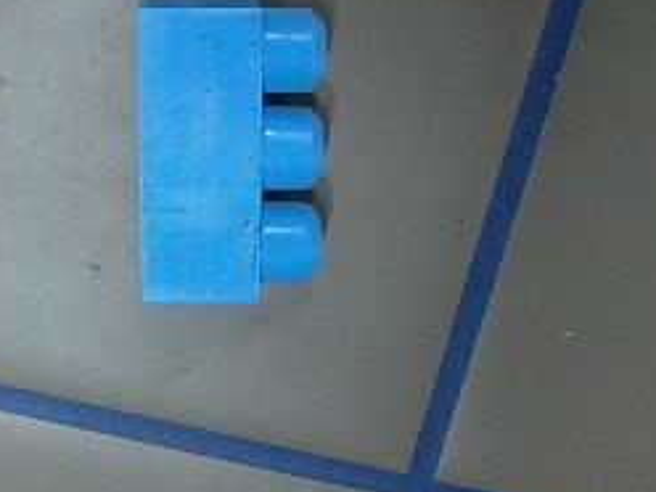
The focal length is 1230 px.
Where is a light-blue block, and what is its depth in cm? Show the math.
Pixel: (220, 54)
Endpoints: (141, 149), (324, 149)
Apparent size = 324 - 141 = 183 px
Actual size ≈ 5.6 cm
Distance = focal length · actual size / apparent size = 1230 · 5.6 / 183 = 37.6 cm
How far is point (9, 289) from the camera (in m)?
0.41
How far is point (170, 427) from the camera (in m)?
0.43
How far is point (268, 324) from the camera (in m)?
0.42
